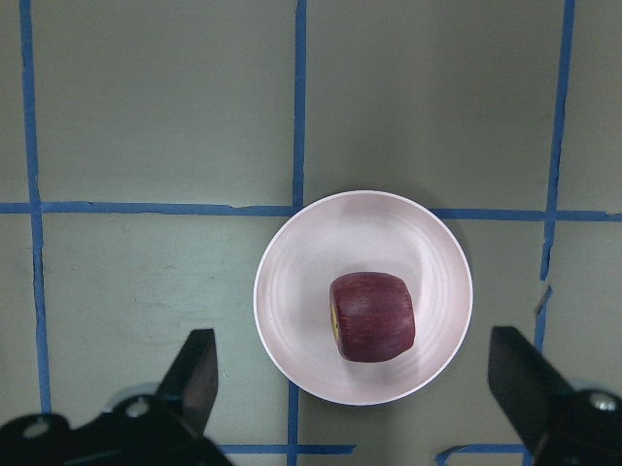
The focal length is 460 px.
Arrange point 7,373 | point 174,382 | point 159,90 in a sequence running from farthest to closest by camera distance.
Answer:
point 7,373, point 159,90, point 174,382

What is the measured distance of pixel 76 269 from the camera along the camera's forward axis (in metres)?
0.425

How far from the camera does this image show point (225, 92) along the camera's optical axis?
1.343 feet

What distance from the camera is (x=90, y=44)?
0.400 meters

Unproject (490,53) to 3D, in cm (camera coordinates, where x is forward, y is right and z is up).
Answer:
(41.3, 15.6, 16.1)

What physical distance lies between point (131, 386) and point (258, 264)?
173mm

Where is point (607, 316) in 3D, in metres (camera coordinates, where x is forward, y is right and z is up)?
(0.448, 0.285, -0.084)

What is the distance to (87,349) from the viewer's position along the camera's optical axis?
435mm

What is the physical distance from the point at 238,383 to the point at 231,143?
0.232m

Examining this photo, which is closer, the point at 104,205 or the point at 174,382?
the point at 174,382

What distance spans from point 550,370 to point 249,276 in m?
0.338

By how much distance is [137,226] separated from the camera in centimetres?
42.2

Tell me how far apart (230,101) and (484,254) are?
27.7 centimetres

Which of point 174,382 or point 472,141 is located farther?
point 472,141

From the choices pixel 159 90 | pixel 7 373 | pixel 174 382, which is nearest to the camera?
pixel 174 382

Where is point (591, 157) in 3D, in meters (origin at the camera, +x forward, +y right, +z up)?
(0.427, 0.257, 0.069)

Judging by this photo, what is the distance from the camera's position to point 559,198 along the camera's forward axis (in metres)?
0.431

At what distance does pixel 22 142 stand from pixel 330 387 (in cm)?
36.0

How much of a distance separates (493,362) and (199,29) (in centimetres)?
37.6

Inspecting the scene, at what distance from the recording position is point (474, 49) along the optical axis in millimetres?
412

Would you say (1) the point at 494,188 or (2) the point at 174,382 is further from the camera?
(1) the point at 494,188

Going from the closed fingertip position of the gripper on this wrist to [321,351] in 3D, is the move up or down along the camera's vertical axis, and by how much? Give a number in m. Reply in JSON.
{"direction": "down", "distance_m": 0.077}

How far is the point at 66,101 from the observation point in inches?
15.97

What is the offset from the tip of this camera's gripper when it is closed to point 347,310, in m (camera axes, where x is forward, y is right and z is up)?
(0.198, 0.011, -0.024)

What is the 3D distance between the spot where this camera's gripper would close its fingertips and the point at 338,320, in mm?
205

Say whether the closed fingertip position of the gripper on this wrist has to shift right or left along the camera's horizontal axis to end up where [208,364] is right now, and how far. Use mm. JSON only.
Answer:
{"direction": "left", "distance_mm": 44}

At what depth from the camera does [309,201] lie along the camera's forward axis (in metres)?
0.424
